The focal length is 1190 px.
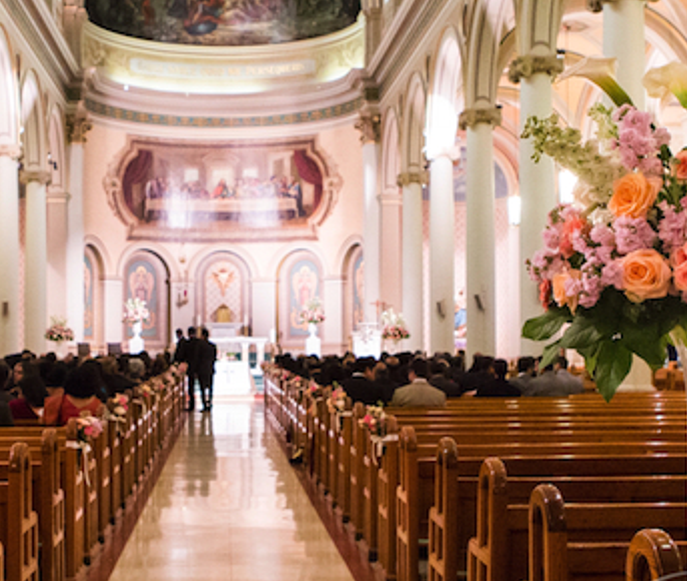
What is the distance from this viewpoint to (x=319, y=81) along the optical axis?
30.6 meters

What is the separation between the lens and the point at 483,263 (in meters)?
18.4

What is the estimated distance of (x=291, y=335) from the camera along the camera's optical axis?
3148 centimetres

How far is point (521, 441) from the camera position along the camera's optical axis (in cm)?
687

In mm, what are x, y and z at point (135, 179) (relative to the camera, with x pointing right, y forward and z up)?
(-5413, 30638, 2882)

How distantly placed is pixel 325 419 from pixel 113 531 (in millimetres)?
2625

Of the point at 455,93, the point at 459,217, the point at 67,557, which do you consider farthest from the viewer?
the point at 459,217

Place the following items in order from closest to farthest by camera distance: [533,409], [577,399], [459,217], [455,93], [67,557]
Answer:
[67,557] → [533,409] → [577,399] → [455,93] → [459,217]

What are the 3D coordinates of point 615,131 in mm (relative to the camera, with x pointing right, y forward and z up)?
(680, 3044, 402)

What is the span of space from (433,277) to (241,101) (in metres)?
11.1

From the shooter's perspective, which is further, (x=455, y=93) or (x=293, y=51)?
(x=293, y=51)

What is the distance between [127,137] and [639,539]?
28030 mm

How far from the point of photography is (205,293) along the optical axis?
31.5m

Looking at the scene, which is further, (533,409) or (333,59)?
(333,59)

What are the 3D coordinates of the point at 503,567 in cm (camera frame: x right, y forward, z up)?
(61, 477, -106)

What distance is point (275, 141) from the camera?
103ft

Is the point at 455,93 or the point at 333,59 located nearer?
the point at 455,93

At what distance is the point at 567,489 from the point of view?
16.9 ft

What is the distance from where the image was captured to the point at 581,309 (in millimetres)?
3029

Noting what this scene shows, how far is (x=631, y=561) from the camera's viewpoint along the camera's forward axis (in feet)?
11.8

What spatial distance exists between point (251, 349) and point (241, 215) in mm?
3894

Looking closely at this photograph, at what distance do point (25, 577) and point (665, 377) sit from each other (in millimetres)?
12168

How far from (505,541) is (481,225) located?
13.9 metres
